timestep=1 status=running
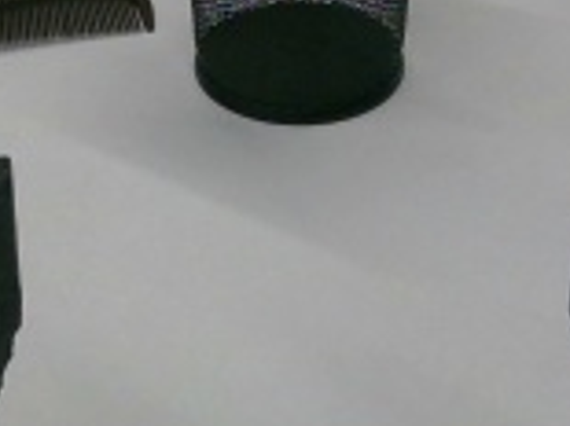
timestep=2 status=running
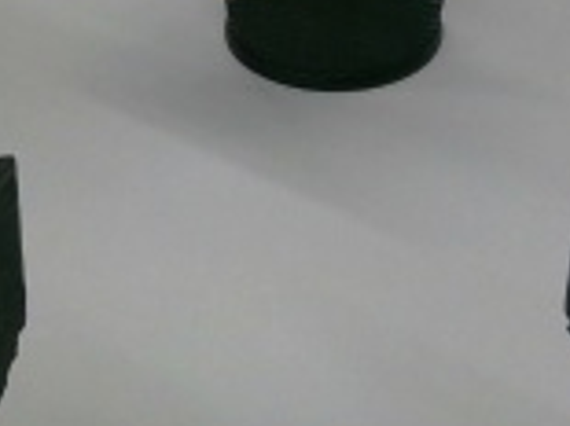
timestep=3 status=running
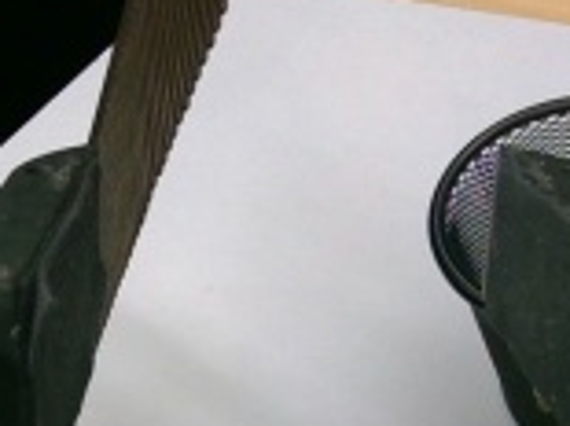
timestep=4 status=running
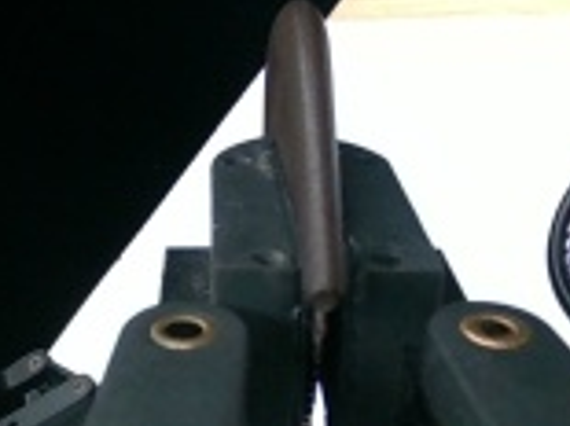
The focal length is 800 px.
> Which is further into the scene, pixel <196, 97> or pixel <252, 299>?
Pixel <196, 97>
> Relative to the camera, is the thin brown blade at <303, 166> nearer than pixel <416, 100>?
Yes
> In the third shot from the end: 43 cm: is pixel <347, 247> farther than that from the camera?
No
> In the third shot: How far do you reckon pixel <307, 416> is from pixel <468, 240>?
About 12 cm
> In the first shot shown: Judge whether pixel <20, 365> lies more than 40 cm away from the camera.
No
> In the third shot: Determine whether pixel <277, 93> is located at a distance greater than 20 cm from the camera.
Yes
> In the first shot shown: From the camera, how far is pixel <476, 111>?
About 30 cm
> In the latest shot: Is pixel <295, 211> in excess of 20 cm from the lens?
No
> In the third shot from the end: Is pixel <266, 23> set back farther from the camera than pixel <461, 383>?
Yes
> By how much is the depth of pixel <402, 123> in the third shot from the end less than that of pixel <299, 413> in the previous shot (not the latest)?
7 cm
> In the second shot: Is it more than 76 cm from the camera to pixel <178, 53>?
No
